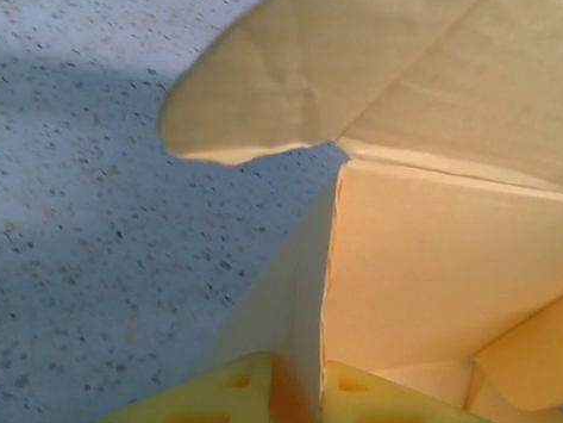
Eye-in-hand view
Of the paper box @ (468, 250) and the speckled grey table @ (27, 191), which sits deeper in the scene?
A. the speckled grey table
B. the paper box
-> A
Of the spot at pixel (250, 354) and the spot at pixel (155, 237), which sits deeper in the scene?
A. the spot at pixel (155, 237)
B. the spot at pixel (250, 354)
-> A
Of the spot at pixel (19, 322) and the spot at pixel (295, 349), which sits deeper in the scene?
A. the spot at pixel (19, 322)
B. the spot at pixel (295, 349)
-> A
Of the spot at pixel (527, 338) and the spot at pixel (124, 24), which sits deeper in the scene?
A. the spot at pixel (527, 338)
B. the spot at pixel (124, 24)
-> B
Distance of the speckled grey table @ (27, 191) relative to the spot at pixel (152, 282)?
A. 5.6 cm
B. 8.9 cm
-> A
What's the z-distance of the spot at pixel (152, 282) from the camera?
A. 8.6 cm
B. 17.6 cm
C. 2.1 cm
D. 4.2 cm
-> B
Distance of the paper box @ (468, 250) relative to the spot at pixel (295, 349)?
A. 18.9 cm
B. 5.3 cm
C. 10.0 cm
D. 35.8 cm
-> B
